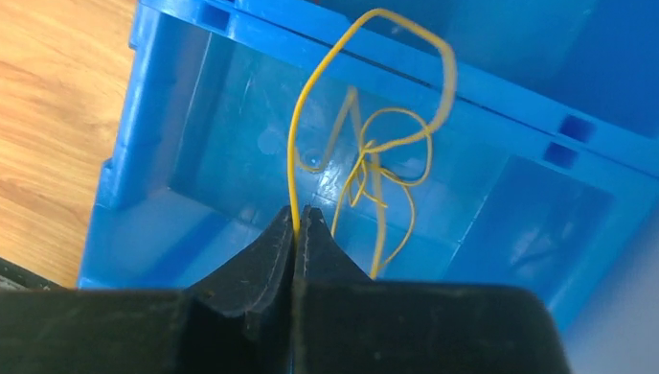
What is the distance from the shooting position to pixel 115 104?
0.284 meters

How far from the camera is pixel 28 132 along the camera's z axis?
301mm

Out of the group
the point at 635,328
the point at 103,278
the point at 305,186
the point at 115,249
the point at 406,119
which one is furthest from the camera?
the point at 305,186

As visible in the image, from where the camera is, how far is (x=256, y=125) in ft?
0.894

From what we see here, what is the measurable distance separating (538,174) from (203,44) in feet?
0.684

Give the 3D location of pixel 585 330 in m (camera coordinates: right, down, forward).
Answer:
(0.099, 0.055, 0.164)

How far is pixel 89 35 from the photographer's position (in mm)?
271

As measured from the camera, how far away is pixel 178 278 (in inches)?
8.67

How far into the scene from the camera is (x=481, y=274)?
0.767ft

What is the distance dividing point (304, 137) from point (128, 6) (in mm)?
146

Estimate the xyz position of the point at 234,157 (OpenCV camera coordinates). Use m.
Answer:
(-0.066, -0.020, 0.282)

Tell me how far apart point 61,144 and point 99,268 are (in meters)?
0.150

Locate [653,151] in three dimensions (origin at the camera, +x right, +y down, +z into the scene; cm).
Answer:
(11.1, -1.2, 14.4)

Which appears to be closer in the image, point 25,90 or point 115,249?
point 115,249

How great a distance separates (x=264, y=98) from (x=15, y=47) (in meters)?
0.190

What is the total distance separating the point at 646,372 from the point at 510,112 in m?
0.094

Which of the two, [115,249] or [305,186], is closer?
[115,249]

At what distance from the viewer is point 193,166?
0.942 feet

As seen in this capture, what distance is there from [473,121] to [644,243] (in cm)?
7.5

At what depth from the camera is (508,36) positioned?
23.7cm

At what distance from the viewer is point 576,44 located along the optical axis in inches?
9.13

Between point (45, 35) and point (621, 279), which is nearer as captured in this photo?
point (621, 279)

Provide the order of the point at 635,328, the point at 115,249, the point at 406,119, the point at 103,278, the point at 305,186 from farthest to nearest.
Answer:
the point at 305,186
the point at 406,119
the point at 115,249
the point at 103,278
the point at 635,328
